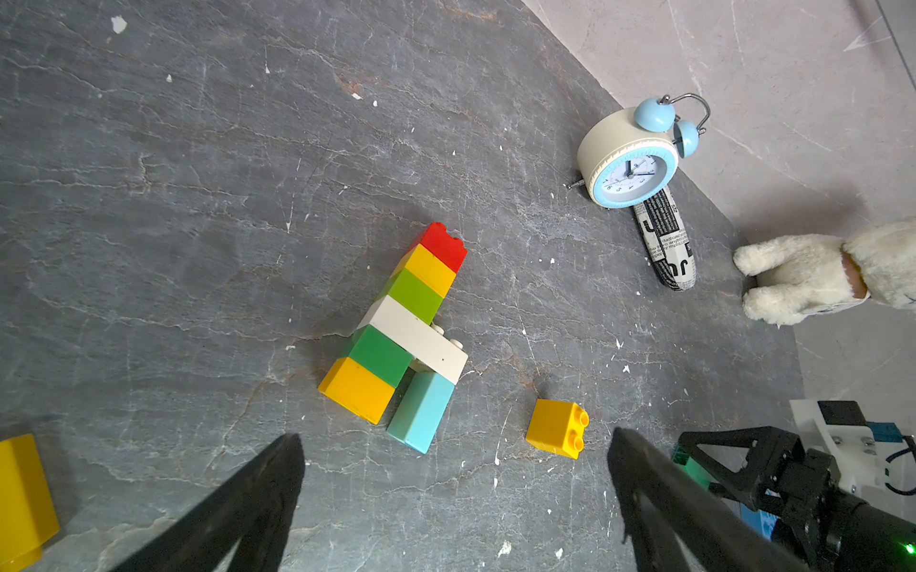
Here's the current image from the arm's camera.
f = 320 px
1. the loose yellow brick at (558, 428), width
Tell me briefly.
In reality, the loose yellow brick at (558, 428) is 39 millimetres wide.
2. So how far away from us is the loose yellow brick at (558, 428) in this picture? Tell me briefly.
Looking through the camera, the loose yellow brick at (558, 428) is about 228 millimetres away.
